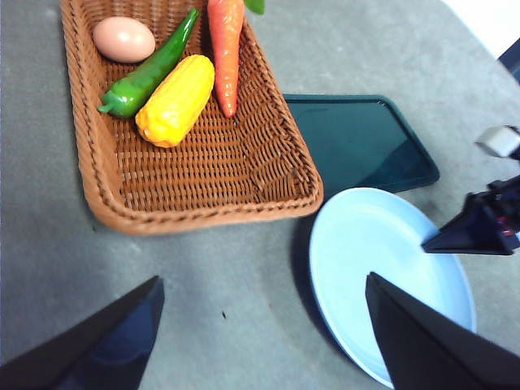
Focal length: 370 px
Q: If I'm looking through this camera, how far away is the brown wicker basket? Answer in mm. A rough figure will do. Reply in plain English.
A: Somewhere near 381 millimetres.
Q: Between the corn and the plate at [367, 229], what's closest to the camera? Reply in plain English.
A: The corn.
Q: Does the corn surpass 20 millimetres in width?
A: Yes
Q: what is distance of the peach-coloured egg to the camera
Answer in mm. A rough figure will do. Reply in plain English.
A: Somewhere near 362 millimetres.
